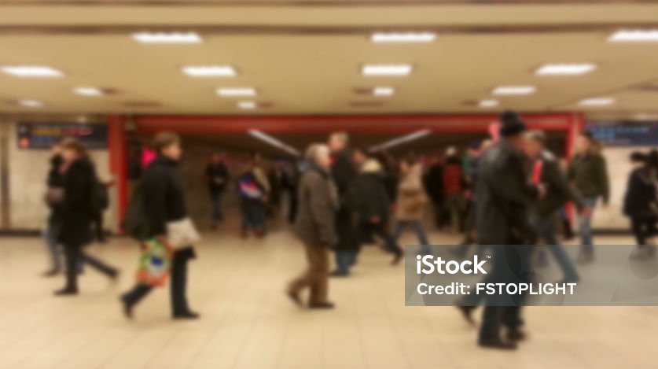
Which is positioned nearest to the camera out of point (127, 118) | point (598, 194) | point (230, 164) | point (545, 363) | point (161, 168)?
point (545, 363)

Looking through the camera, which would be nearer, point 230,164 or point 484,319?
point 484,319

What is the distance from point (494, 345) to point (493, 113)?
31.6 feet

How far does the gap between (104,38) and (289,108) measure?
6.55m

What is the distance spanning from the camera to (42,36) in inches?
231

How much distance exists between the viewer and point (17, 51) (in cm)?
660

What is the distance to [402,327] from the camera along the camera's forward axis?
200 inches

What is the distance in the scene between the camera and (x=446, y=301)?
509 centimetres

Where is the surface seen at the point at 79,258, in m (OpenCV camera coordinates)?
(-2.69, 0.80, 6.43)

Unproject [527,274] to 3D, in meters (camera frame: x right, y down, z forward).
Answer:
(1.45, 0.65, 4.37)

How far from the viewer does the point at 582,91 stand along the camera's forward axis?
386 inches

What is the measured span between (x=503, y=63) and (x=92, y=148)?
30.4 feet

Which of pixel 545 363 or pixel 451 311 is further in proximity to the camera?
pixel 451 311

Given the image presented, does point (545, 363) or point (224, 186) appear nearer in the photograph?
point (545, 363)

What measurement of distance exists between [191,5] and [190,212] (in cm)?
1305

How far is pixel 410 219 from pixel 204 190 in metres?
12.2

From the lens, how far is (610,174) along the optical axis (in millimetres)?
12842

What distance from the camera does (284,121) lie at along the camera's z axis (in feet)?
45.3

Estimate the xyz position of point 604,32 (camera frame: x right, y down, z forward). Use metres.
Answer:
(2.61, -1.44, 5.75)

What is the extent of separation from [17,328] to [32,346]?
64 centimetres

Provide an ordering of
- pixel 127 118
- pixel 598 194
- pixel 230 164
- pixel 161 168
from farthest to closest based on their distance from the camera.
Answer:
pixel 230 164 → pixel 127 118 → pixel 598 194 → pixel 161 168

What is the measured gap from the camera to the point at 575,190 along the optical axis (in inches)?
328

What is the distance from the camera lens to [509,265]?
14.0ft
